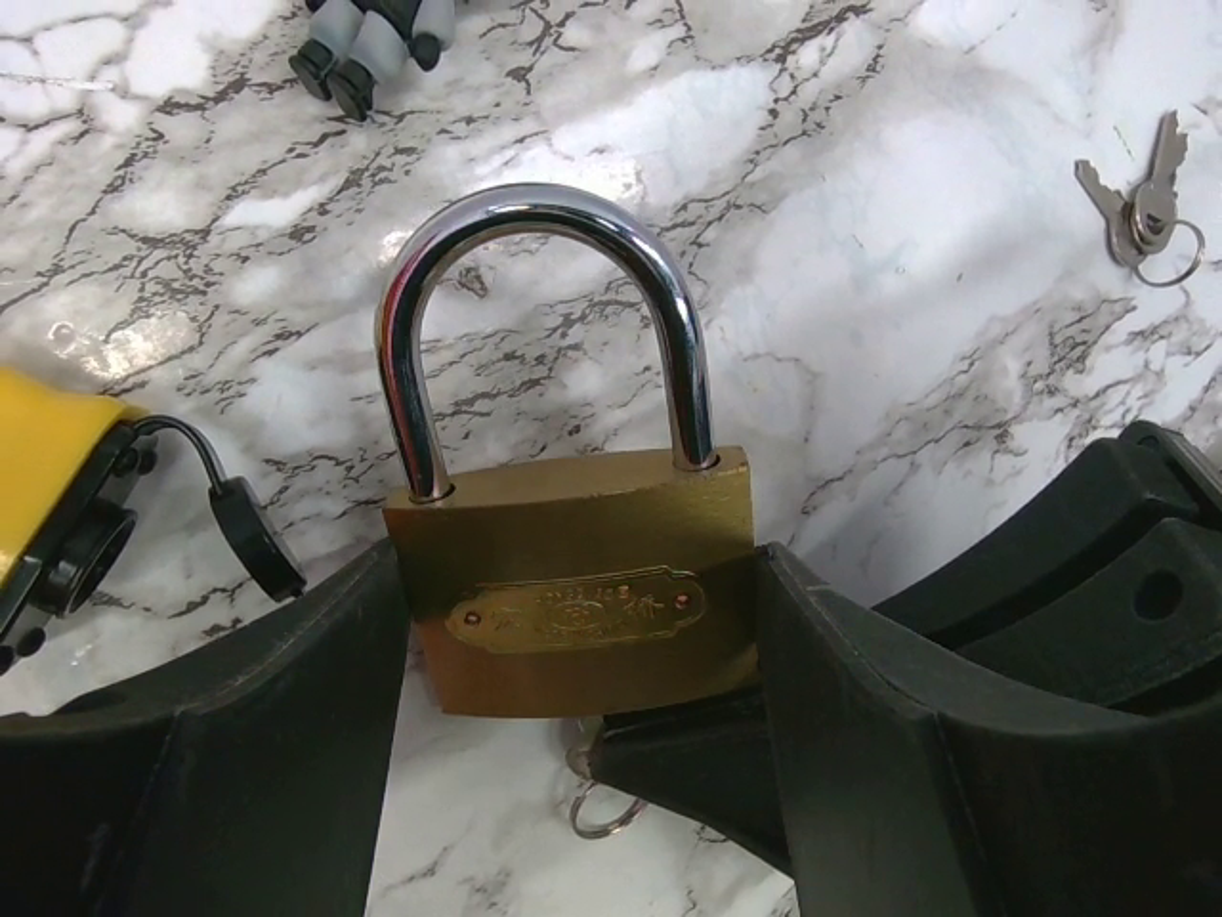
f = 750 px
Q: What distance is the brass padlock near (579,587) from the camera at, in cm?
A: Its depth is about 14 cm.
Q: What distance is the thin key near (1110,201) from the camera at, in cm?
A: Its depth is about 22 cm.
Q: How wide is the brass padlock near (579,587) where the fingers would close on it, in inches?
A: Something like 2 in.
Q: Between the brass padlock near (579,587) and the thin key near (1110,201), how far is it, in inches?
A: Close to 8 in.
